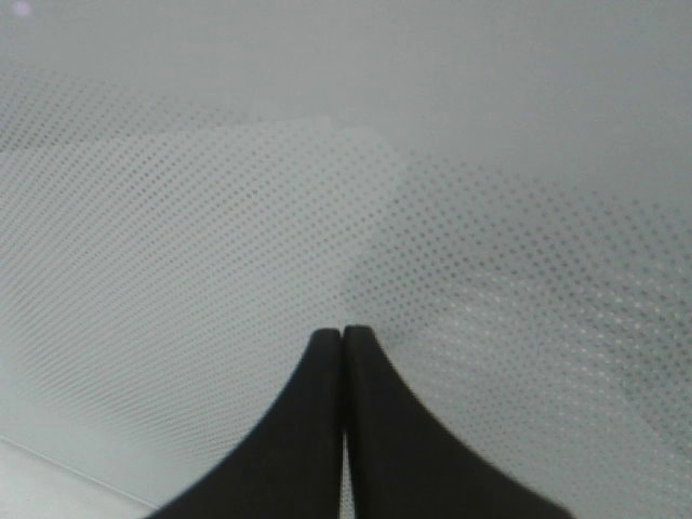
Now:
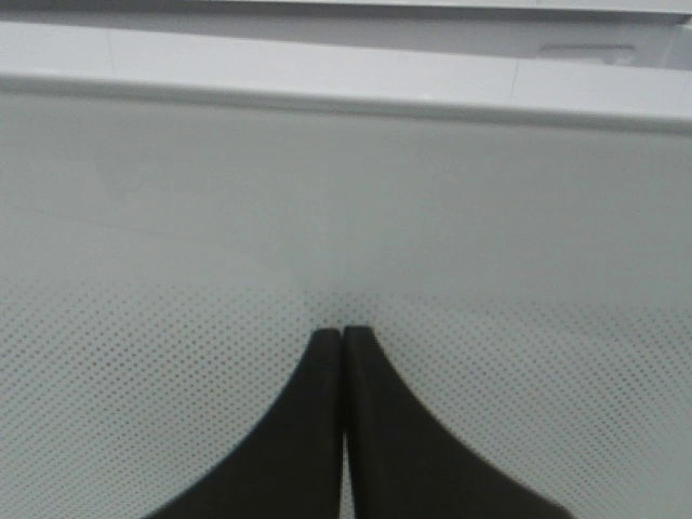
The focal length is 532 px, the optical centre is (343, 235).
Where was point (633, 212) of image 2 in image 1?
out of view
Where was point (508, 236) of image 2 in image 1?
out of view
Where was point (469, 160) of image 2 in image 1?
out of view
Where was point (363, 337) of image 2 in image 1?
on the gripper
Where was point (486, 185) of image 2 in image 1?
out of view
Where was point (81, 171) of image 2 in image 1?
out of view
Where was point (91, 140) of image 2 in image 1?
out of view
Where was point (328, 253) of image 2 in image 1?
out of view
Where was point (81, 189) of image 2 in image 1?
out of view
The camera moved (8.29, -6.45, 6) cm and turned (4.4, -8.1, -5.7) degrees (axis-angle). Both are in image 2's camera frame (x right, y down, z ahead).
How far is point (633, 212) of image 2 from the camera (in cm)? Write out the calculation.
In image 1: out of view, so can't triangulate
Depth by eye ≈ 11.1 cm
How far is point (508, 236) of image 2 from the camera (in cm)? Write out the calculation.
In image 1: out of view, so can't triangulate
Depth by eye ≈ 11.3 cm
